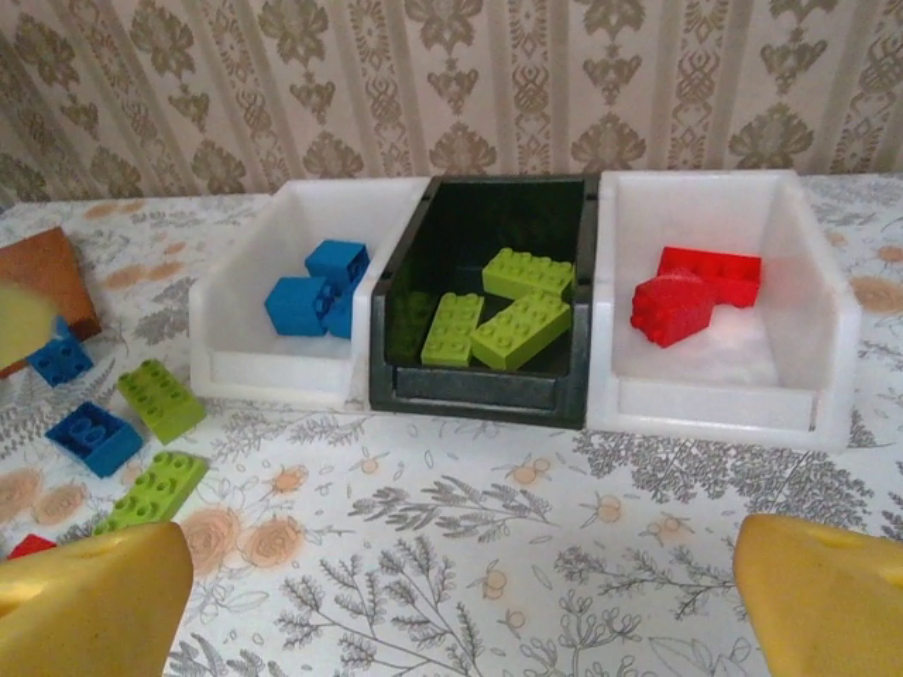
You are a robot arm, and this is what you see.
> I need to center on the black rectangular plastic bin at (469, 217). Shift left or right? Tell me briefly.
My answer: right.
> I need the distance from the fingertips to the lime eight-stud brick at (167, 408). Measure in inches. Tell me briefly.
12.5 inches.
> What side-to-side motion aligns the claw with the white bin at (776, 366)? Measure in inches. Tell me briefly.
About 7.6 inches to the right, I think.
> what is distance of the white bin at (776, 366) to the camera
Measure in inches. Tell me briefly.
Roughly 12.9 inches.
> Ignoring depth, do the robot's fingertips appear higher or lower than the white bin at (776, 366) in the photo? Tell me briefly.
In the photo, the robot's fingertips appear lower than the white bin at (776, 366).
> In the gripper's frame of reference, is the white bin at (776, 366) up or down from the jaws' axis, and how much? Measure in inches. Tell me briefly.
Shift 3.2 inches down.
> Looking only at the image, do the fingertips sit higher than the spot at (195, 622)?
Yes.
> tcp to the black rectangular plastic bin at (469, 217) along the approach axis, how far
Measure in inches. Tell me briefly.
13.5 inches more.
